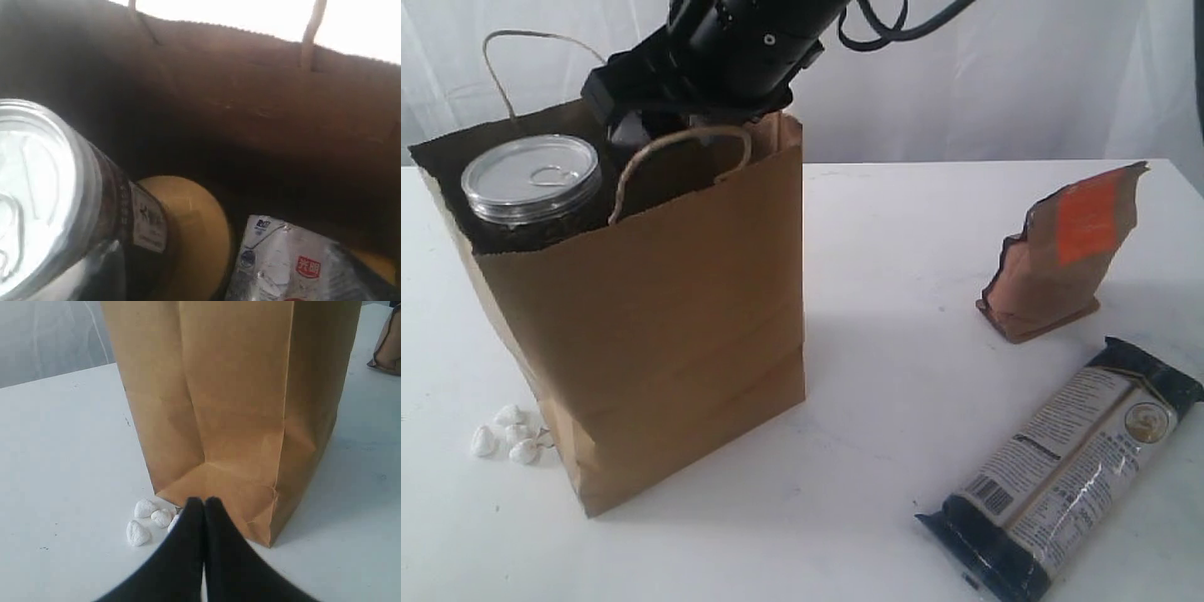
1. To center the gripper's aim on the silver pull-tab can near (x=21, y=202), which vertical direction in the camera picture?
Up
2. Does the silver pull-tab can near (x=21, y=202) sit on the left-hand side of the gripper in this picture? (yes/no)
Yes
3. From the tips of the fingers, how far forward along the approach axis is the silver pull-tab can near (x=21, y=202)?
0.7 centimeters
